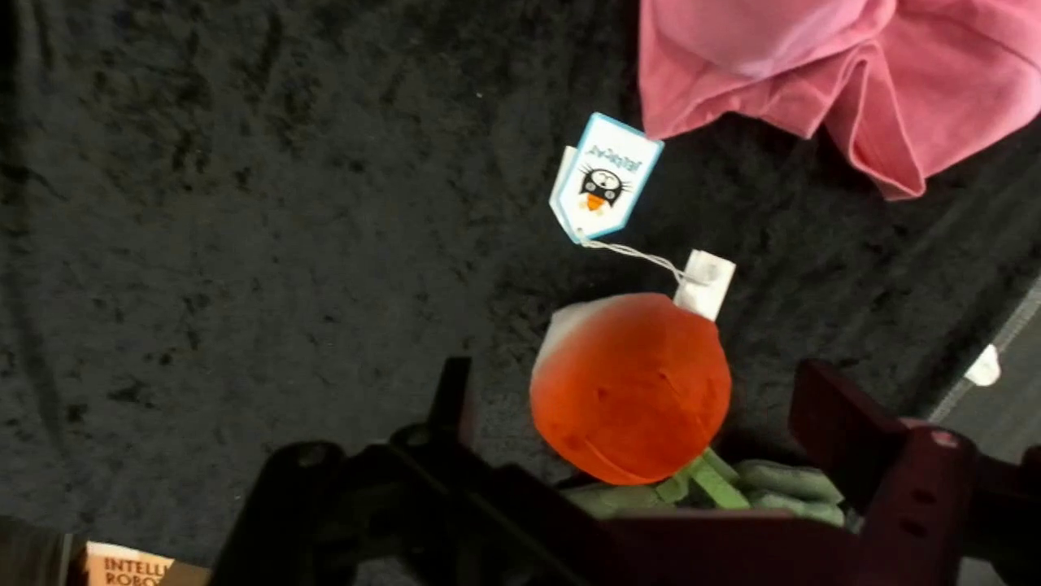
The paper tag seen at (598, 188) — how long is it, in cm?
My estimate is 5.4 cm.
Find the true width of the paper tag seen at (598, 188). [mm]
I'd put it at 36 mm.
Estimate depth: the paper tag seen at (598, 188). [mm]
It's 264 mm away.
